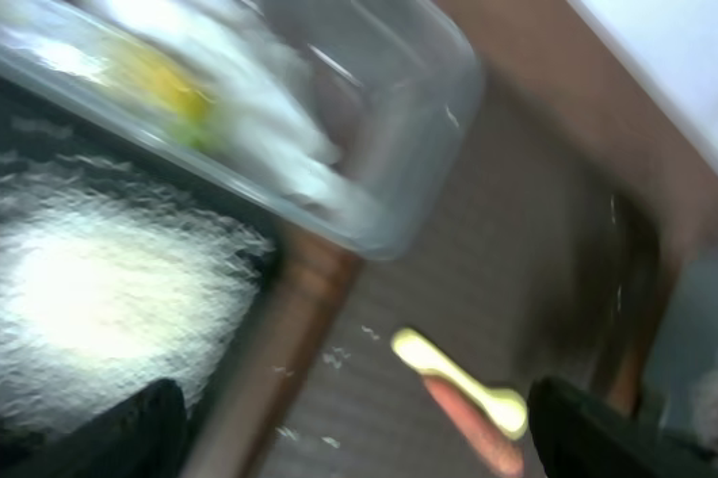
> How much does the wrist need to advance for the fingertips to be even with the spoon at [500, 401]?
20.1 cm
> In the left-right direction, how far is the spoon at [500, 401] from the fingers?
right by 12.3 cm
> Please tell me if, in the camera image, the end effector must shift up or down to be aimed at the spoon at [500, 401].
down
